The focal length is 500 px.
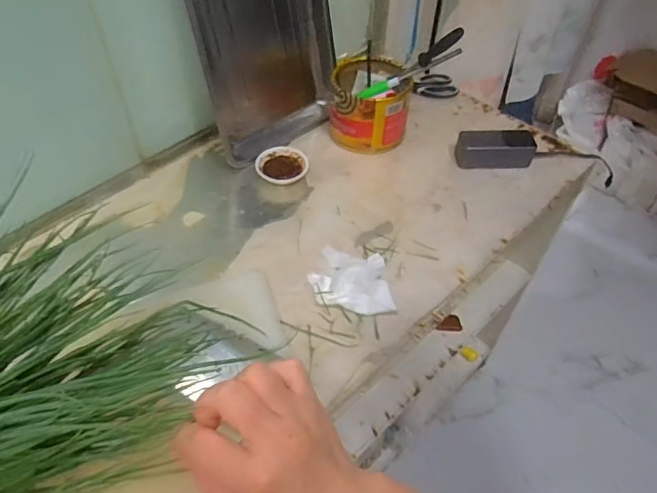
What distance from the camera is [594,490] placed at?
51.40 inches

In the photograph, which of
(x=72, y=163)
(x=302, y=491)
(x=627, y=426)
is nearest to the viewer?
(x=302, y=491)

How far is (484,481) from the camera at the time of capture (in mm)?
1278

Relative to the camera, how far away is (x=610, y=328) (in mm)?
1636

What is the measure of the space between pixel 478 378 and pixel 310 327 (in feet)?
2.94

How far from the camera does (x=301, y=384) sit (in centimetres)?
31.9

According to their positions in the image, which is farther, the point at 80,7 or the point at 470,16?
the point at 470,16

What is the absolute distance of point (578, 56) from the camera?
1.80 meters

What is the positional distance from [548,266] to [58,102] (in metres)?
1.55

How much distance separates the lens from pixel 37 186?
672 millimetres

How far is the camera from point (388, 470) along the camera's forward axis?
1.24 metres

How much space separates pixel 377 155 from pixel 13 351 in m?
0.70

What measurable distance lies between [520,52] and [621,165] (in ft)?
2.02

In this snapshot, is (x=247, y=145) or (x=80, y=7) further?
(x=247, y=145)

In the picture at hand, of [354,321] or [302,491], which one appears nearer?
[302,491]

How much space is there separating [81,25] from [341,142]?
1.534 ft

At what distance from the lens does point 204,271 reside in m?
0.72

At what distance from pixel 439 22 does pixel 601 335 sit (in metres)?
1.08

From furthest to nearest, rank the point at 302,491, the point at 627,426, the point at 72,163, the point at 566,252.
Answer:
the point at 566,252
the point at 627,426
the point at 72,163
the point at 302,491

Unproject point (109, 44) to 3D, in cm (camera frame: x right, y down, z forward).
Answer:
(-31.5, -28.8, 68.6)

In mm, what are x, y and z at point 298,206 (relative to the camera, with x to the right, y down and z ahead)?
(-54, -67, 827)

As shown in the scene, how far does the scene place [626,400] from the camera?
141.2cm

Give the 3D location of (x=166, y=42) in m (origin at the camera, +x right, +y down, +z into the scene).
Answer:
(-0.256, -0.319, 0.757)
